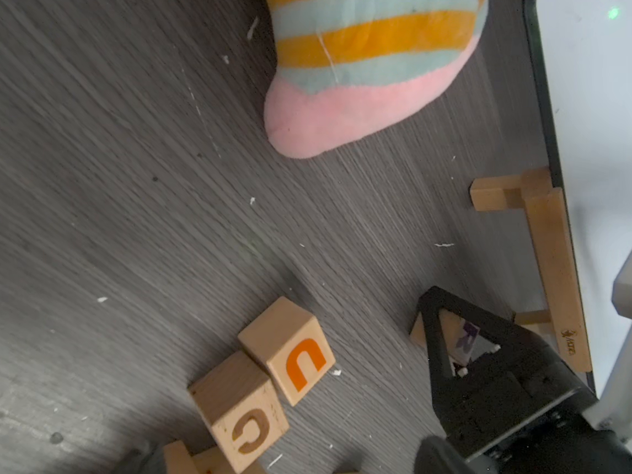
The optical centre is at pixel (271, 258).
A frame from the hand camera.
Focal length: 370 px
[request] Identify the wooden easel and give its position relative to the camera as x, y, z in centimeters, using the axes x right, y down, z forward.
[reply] 15.0, -3.4, 22.8
